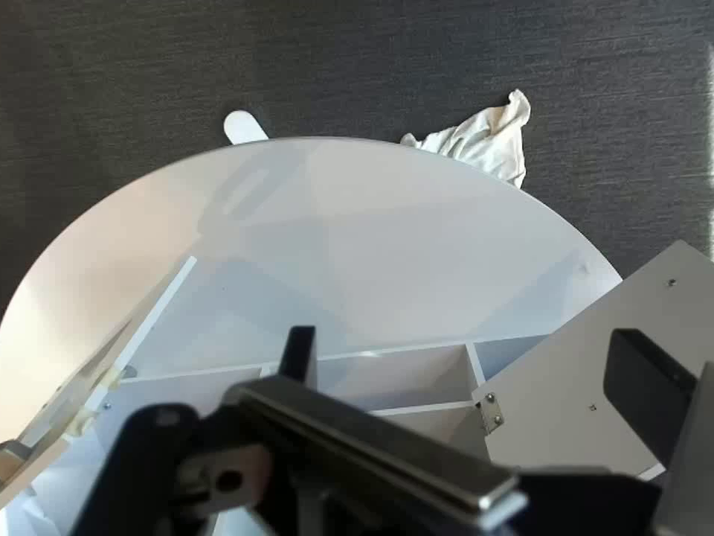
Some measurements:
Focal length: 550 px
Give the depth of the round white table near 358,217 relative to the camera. 64.7 centimeters
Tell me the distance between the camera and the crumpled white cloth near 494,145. 134.7 centimeters
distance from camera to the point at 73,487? 56.3 centimeters
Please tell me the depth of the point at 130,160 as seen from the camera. 138.3 centimeters
